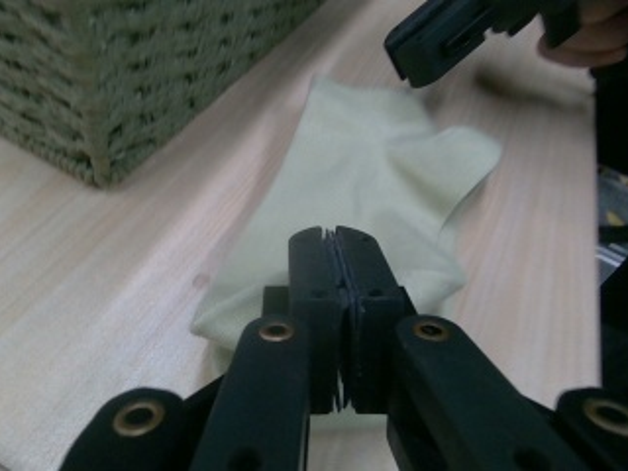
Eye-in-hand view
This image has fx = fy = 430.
Prompt: distance camera the green wicker basket located at (x=69, y=79)
a. 0.123 meters
b. 0.057 meters
c. 0.266 meters
Response: a. 0.123 meters

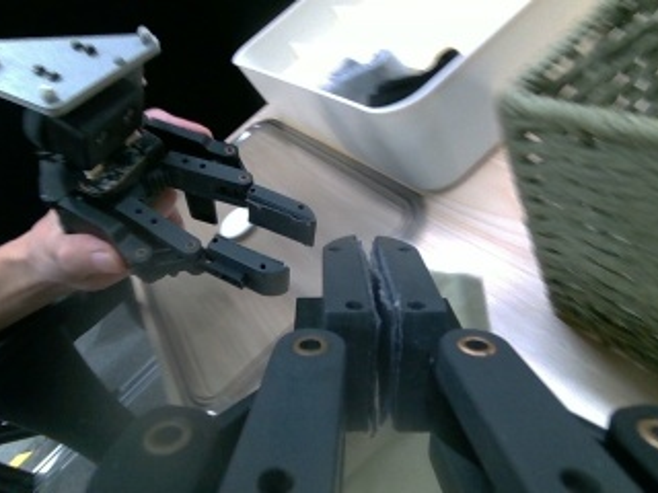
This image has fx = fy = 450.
Prompt: distance camera point (x=99, y=224)
a. 0.113 meters
b. 0.211 meters
Response: b. 0.211 meters

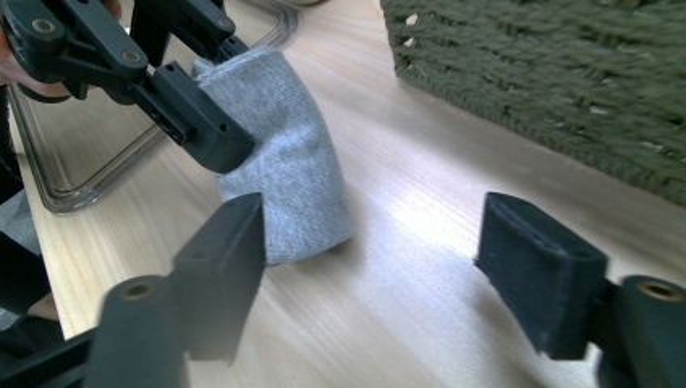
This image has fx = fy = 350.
Prompt: distance camera the folded grey sock located at (x=283, y=152)
a. 0.123 meters
b. 0.065 meters
Response: a. 0.123 meters

